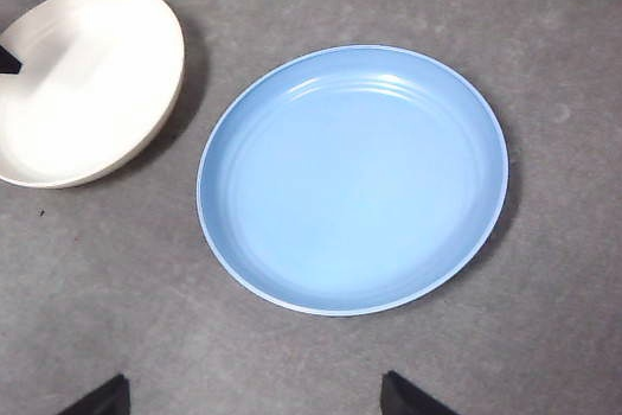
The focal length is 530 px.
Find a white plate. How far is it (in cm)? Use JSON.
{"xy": [98, 48], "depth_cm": 47.6}
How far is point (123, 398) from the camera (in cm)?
11.7
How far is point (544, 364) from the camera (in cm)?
30.2
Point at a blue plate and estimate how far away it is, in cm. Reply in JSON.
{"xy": [354, 172], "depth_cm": 37.1}
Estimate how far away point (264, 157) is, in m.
0.390
